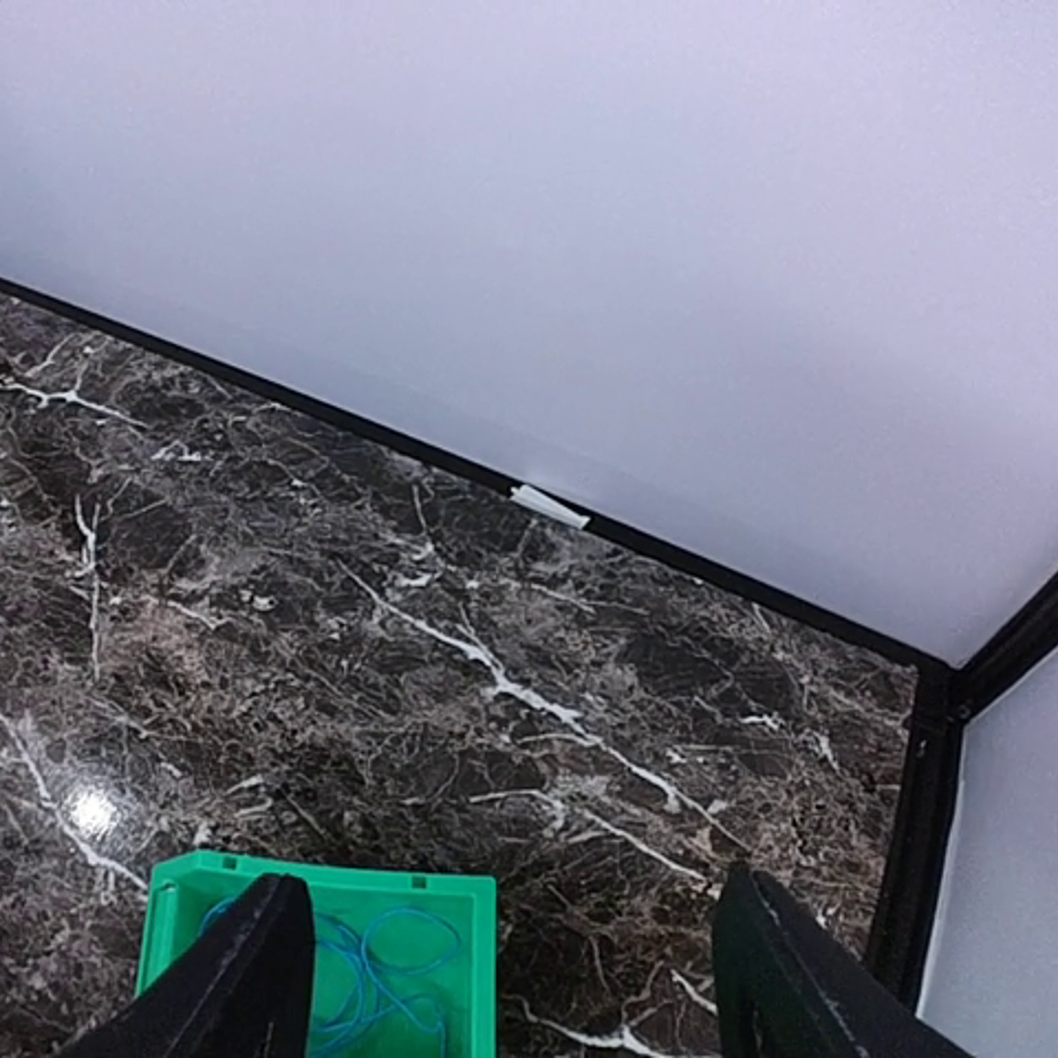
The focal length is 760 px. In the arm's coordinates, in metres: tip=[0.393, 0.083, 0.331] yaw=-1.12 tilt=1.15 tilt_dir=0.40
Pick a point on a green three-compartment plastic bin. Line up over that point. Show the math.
Green three-compartment plastic bin: pixel (415, 913)
Spot straight below the gripper: (439, 1023)
Gap right in the picture ≈ -0.014 m
Gap up in the picture ≈ 0.056 m
Picture right, in the arm's axes = (cos(yaw), sin(yaw)) = (cos(-1.12), sin(-1.12)) = (0.436, -0.900)
Picture up, in the arm's axes = (-sin(yaw), cos(yaw)) = (0.900, 0.436)
Move = gap right × picture right + gap up × picture up = -0.014 × (0.436, -0.900) + 0.056 × (0.900, 0.436) = (0.044, 0.037) m
Goal = tip + move = (0.393, 0.083) + (0.044, 0.037) = (0.437, 0.120) m
Distance to move = √(0.044² + 0.037²) = 0.057 m
Lined up already (within 0.02 m)? 0.057 ≥ 0.02, so no
